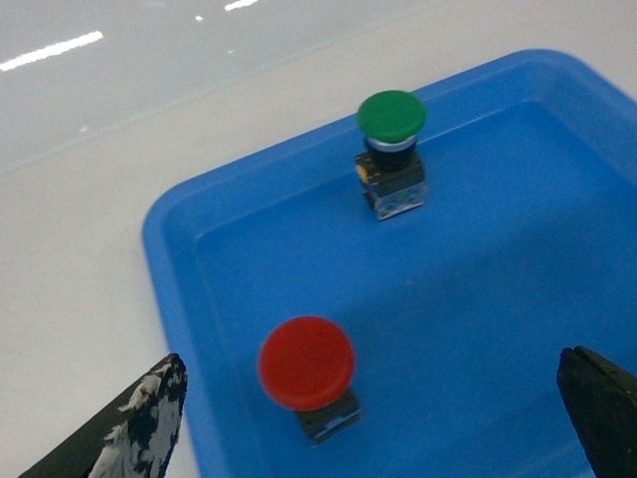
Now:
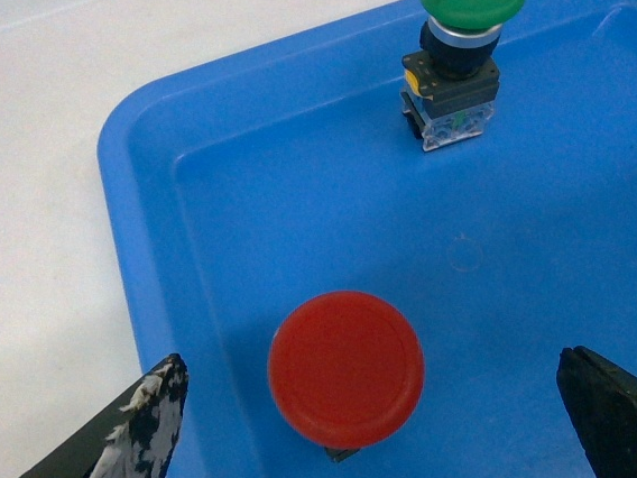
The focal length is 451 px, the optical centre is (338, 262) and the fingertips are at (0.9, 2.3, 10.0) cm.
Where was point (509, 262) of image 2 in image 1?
[445, 298]
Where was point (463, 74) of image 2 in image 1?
[397, 166]
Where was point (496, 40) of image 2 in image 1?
[413, 144]
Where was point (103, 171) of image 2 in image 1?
[146, 248]
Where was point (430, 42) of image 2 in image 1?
[370, 148]
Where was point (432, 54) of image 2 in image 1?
[373, 155]
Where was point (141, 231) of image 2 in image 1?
[175, 289]
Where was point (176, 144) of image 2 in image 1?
[197, 226]
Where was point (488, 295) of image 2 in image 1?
[429, 323]
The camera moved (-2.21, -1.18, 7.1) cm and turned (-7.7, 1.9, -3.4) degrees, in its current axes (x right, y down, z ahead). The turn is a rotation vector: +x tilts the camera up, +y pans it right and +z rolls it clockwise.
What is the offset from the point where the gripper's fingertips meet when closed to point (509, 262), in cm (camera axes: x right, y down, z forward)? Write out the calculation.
Match in image 1: (445, 298)
Lens distortion: small
Corrected for the turn = (445, 298) rotated by (7.7, -1.9, 3.4) degrees = (429, 243)
Disparity in x = 429 - 509 = -80 px
Pixels from centre = 429 - 338 = 91 px
Depth = (focal length · move right - pixels from centre · move ahead) / disparity = (451 · (-2.21) - 91 · 7.1) / (-80) = (-996.71 - 646.1) / (-80) = -1642.81 / (-80) = 20.5 cm
Right of the camera = (x - centre x) · depth / focal length = (509 - 338) · 20.5 / 451 = 7.8 cm
Down from the camera = (y - centre y) · depth / focal length = (262 - 262) · 20.5 / 451 = 0.0 cm
Offset = (right, down, depth) - fingertips = (7.8, 0.0, 20.5) - (0.9, 2.3, 10.0) = (6.9, -2.3, 10.5) cm
Would the fingertips close on that exact spot? no
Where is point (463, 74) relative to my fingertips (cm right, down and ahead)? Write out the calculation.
Match in image 1: (397, 166)
Lens distortion: small
Corrected for the turn = (397, 166) rotated by (7.7, -1.9, 3.4) degrees = (391, 104)
Disparity in x = 391 - 463 = -72 px
Pixels from centre = 391 - 338 = 53 px
Depth = (focal length · move right - pixels from centre · move ahead) / disparity = (451 · (-2.21) - 53 · 7.1) / (-72) = (-996.71 - 376.3) / (-72) = -1373.01 / (-72) = 19.1 cm
Right of the camera = (x - centre x) · depth / focal length = (463 - 338) · 19.1 / 451 = 5.3 cm
Down from the camera = (y - centre y) · depth / focal length = (74 - 262) · 19.1 / 451 = -8.0 cm
Offset = (right, down, depth) - fingertips = (5.3, -8.0, 19.1) - (0.9, 2.3, 10.0) = (4.4, -10.3, 9.1) cm
Would the fingertips close on that exact spot? no
